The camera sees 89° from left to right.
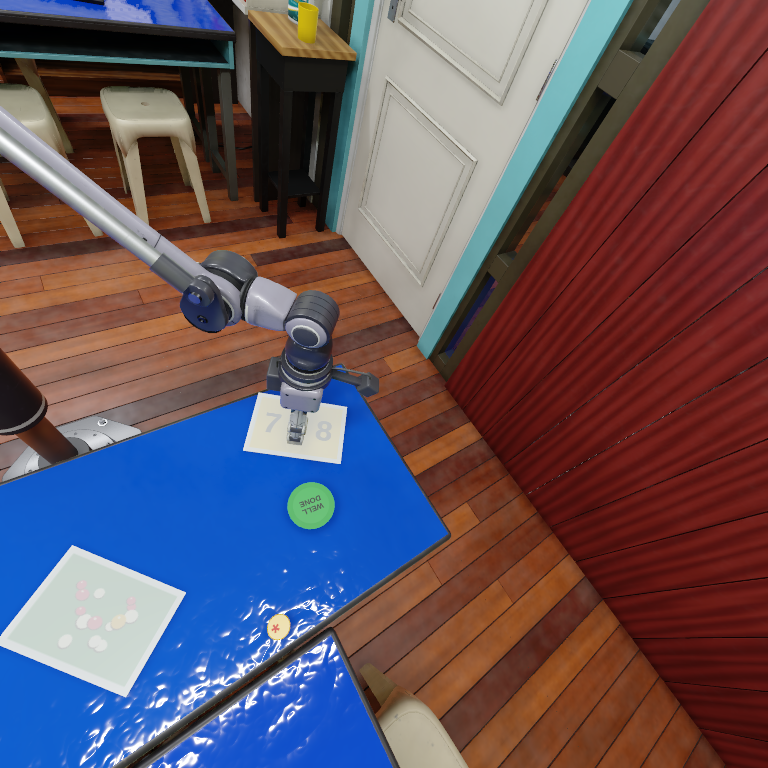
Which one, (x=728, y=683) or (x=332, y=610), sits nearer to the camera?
(x=332, y=610)

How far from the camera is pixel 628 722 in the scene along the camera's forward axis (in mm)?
1184

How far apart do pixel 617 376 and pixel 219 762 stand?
3.677ft

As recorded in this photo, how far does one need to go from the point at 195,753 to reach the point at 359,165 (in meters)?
1.956

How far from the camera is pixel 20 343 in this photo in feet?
4.456

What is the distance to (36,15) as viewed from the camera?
1.199m

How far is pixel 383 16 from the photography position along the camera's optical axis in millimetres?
1372

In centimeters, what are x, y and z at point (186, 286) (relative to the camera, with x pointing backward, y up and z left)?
(-33.4, 8.4, 17.0)

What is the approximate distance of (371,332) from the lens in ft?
5.875

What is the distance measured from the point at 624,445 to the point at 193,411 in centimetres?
139.7

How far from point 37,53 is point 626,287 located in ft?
6.441

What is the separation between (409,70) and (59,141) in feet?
4.242

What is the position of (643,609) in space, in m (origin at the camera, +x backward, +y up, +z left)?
(-1.243, -0.725, -0.834)

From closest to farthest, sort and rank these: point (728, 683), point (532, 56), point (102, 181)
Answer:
1. point (532, 56)
2. point (728, 683)
3. point (102, 181)

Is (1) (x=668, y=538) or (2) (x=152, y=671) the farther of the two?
(1) (x=668, y=538)

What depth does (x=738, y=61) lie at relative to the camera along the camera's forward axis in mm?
685

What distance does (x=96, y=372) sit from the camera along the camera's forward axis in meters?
1.369

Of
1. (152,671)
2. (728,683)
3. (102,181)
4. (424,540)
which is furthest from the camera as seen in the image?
(102,181)

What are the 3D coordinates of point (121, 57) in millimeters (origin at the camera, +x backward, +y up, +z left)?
(-1389, 1173, 943)

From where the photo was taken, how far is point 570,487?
1.323 meters

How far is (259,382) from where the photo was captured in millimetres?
1506

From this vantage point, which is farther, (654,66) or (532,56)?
(532,56)

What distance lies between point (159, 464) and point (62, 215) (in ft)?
5.996
